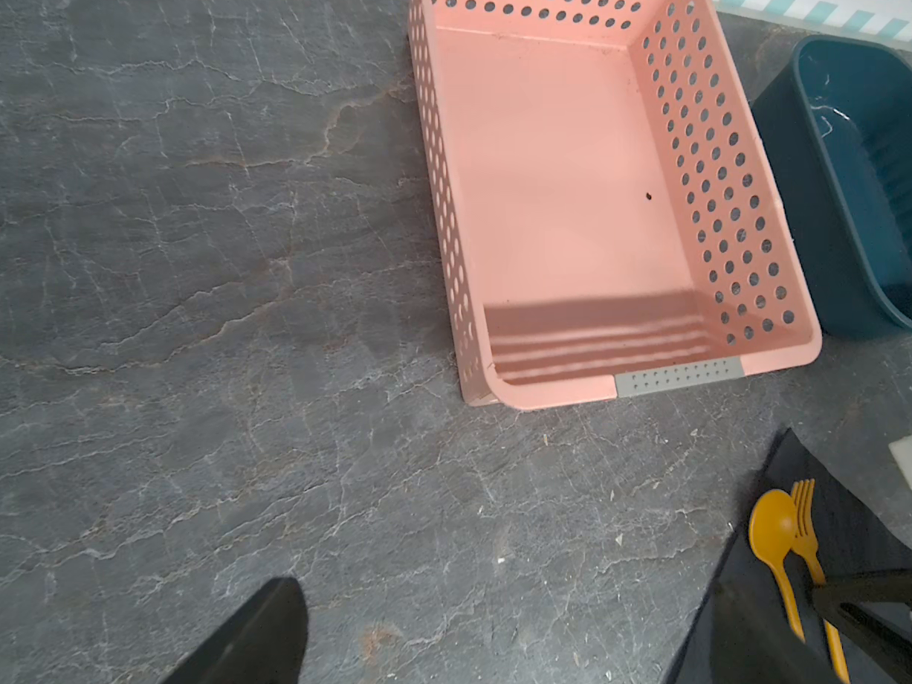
How far forward must the end effector still travel before its fingertips draw level with the fork located at 804,546, in mm?

177

Tell me how much farther the gripper must advance to line up with the pink basket located at 626,282. Give it in mm.

273

can u tell if the pink basket located at 626,282 is left or right of gripper

right

The fork located at 804,546 sits on which side of the fingers, left or right?

right

